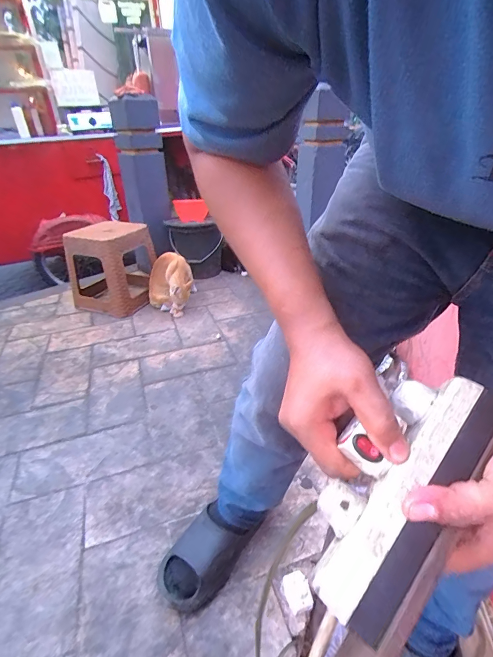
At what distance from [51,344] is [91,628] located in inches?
46.15

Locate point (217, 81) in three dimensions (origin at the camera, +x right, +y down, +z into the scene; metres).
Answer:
(-0.021, -0.175, 0.253)

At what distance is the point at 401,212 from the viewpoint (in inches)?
14.97

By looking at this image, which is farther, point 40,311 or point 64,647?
point 40,311

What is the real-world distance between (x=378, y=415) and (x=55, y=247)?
109.65 inches

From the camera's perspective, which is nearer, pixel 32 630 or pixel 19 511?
pixel 32 630

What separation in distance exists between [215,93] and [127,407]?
1053mm

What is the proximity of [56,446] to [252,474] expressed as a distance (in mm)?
698

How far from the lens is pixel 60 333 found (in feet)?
5.365

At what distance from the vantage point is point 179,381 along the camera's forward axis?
4.167 ft

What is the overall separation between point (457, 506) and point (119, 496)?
840 millimetres

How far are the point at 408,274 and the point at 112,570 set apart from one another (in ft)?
2.544

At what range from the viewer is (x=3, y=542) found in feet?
2.550

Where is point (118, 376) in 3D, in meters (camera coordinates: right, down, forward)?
(-0.473, 0.177, 1.315)

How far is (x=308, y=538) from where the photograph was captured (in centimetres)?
76.1

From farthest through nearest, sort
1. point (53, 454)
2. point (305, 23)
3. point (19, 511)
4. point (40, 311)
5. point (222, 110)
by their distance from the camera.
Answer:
point (40, 311)
point (53, 454)
point (19, 511)
point (222, 110)
point (305, 23)

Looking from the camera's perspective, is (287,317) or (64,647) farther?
(64,647)

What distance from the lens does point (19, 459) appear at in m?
0.970

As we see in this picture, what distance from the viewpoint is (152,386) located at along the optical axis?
1254 millimetres

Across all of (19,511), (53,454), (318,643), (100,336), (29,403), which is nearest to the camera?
(318,643)

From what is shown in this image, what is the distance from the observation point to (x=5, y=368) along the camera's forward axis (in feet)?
4.519

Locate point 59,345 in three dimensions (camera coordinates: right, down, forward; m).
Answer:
(-0.807, 0.073, 1.535)

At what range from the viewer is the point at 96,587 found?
2.253 feet
